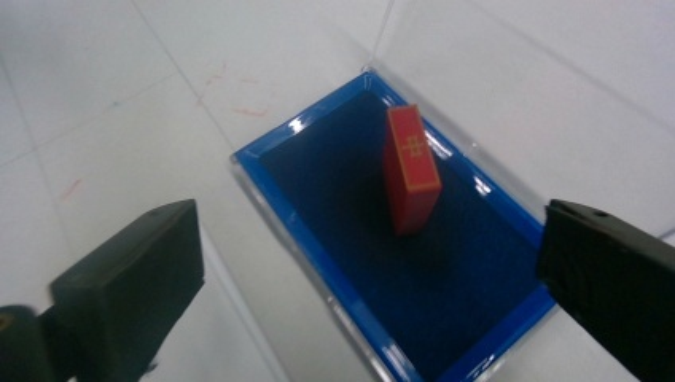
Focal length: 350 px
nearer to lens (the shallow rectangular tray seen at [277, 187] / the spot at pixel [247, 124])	the shallow rectangular tray seen at [277, 187]
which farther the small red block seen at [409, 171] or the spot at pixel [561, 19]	the spot at pixel [561, 19]
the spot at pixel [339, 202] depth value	149 mm
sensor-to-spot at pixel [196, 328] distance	145 mm
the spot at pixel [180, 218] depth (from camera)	81 mm
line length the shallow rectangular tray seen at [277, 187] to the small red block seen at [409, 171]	69 mm
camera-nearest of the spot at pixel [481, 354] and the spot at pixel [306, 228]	the spot at pixel [481, 354]
